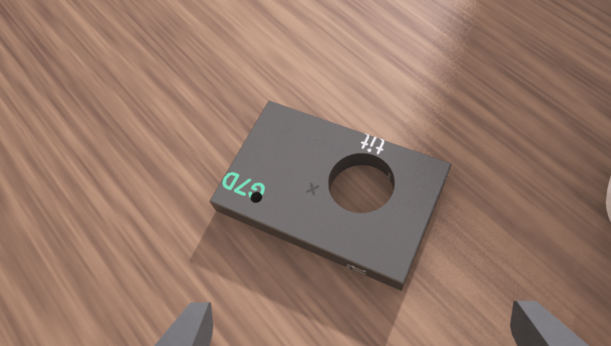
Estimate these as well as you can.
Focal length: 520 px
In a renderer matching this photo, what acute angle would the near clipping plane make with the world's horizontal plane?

27°

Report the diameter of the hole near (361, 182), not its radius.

2.8cm

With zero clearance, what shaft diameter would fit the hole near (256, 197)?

0.5cm

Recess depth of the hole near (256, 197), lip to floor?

0.9cm

